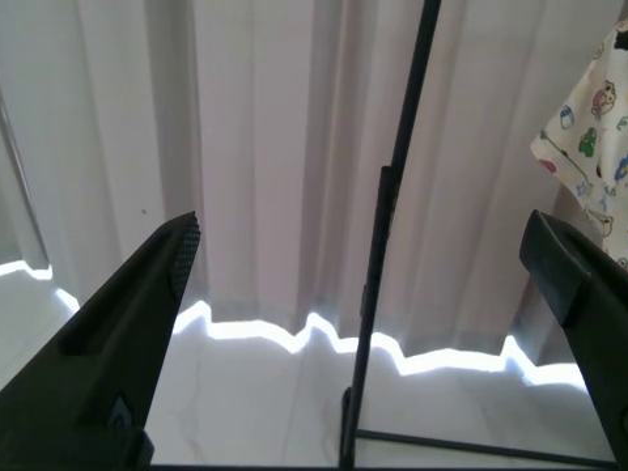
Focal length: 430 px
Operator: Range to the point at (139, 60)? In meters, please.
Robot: 0.952m
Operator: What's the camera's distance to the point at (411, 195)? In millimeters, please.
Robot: 1119mm
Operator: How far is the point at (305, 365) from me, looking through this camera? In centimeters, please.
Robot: 123.1cm
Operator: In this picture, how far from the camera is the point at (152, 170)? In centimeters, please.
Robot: 108.8cm
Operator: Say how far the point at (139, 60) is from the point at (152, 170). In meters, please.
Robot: 0.263m
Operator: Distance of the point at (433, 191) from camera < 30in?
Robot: no
